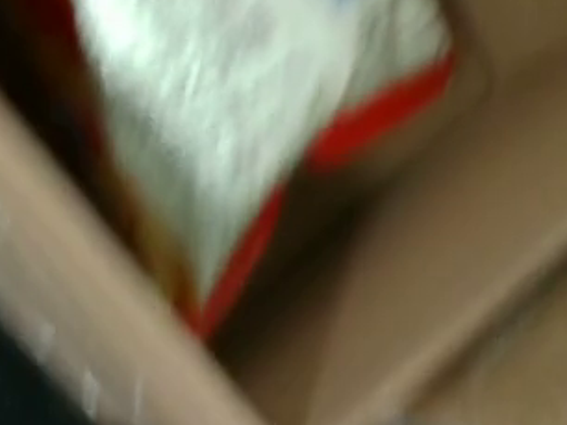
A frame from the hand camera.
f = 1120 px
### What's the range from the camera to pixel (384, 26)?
Roughly 13.8 inches.

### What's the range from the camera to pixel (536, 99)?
Roughly 15.4 inches.

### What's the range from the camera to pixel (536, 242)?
Roughly 11.0 inches.

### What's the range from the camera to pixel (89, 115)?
Roughly 12.1 inches.

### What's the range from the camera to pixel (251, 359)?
Roughly 13.6 inches.

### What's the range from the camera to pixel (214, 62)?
Roughly 12.1 inches.

